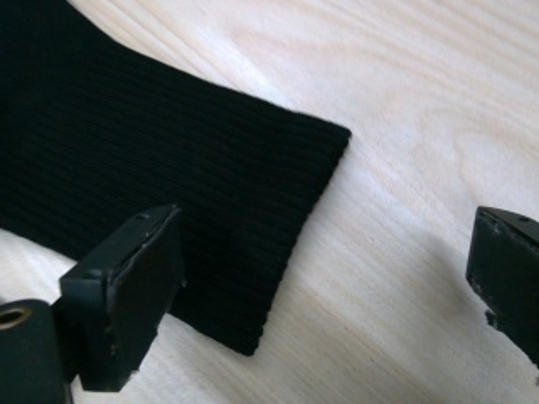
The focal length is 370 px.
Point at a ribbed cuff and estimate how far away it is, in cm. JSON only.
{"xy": [145, 142], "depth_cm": 11.2}
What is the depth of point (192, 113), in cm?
11.5
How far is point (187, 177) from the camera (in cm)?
10.5
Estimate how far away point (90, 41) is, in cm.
13.2
